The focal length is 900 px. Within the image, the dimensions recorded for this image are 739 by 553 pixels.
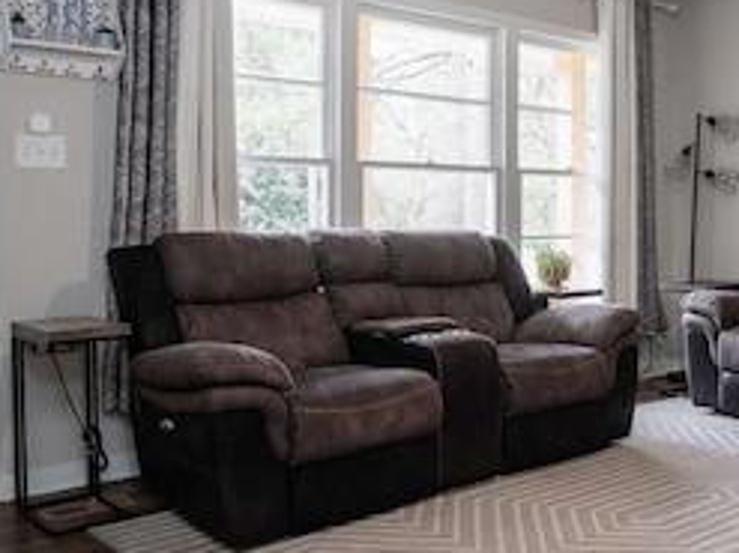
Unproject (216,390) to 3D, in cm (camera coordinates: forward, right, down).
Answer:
(307, -45, 35)

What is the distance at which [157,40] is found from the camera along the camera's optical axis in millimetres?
4032

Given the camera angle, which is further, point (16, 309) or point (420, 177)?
point (420, 177)

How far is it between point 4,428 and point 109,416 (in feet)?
1.18

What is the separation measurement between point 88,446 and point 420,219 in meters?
1.99

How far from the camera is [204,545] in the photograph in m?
3.23

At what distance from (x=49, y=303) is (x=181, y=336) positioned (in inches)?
24.1

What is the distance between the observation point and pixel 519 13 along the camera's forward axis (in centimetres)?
520

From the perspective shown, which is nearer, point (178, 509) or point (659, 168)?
point (178, 509)

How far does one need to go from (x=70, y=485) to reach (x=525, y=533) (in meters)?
1.94

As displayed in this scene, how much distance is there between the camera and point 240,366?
309 centimetres

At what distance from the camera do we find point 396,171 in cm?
491

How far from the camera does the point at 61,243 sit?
401cm

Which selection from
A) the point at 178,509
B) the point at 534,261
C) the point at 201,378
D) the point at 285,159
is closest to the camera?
the point at 201,378

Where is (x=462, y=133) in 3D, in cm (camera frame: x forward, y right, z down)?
(513, 54, -82)

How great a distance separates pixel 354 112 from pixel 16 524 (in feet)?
7.52

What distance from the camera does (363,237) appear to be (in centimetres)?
430

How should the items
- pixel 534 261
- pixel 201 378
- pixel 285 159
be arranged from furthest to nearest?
1. pixel 534 261
2. pixel 285 159
3. pixel 201 378

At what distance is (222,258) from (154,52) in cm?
92

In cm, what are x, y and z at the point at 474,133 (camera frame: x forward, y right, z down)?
(518, 62, -83)

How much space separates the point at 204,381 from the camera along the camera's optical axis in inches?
121

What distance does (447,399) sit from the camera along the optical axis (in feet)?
11.5
